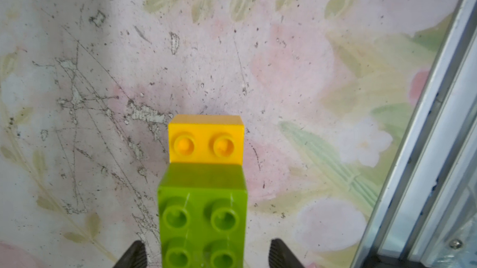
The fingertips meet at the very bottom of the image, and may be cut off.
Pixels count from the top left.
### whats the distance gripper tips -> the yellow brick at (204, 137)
5 centimetres

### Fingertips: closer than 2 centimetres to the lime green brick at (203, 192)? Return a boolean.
false

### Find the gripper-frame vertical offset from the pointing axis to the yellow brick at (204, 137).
5 centimetres up

